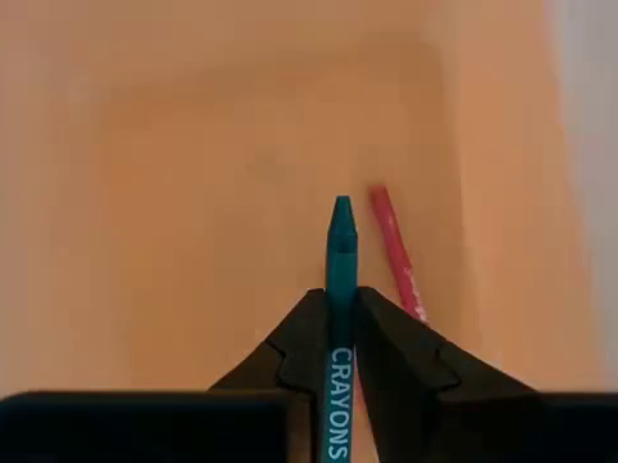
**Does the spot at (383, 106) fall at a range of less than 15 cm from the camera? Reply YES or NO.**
NO

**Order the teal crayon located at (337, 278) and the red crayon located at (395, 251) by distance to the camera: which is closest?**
The teal crayon is closest.

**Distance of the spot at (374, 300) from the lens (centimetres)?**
Around 9.6 cm.

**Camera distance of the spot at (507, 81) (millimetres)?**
The camera is 188 mm from the spot at (507, 81).

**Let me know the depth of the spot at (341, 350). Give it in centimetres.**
Around 9.7 cm.

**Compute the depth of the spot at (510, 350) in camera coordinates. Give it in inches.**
That's 7.3 in.

